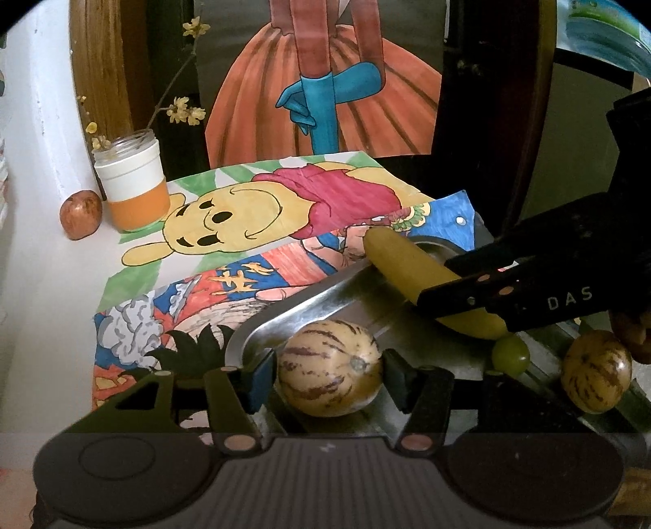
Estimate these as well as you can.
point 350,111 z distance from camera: 62.2 centimeters.
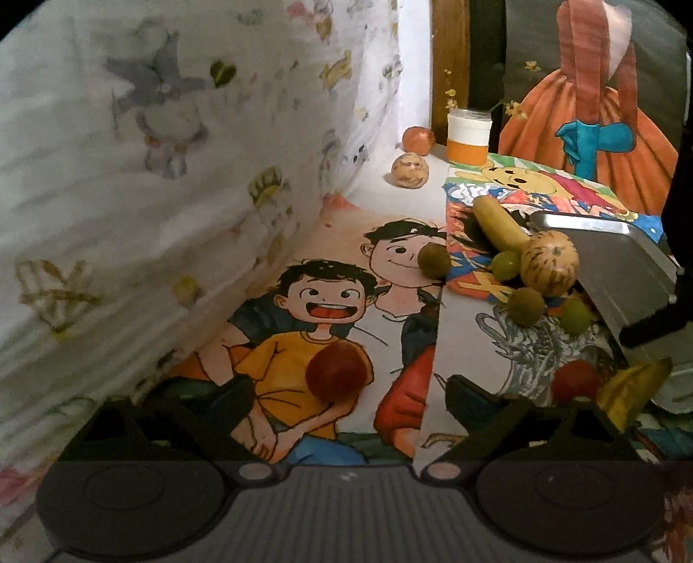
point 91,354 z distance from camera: 9.5 centimeters.
